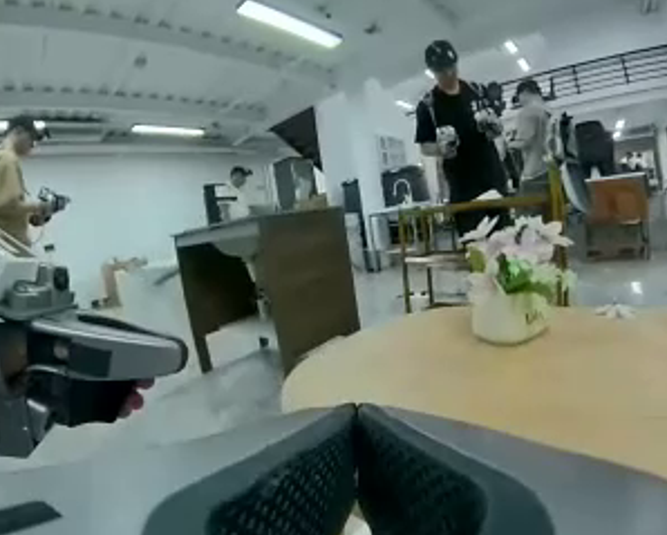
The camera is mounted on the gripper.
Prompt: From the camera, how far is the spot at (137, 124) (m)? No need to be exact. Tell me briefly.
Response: About 4.5 m from the camera.

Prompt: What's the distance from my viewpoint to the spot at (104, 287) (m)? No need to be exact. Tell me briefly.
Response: Depth: 4.9 m.

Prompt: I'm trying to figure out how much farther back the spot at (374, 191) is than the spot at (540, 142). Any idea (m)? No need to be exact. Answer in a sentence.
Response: The gap is 2.0 m.

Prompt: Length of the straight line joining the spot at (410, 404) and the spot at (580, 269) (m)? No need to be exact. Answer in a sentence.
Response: That's roughly 2.9 m.

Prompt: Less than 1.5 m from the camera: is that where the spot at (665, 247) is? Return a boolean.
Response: False

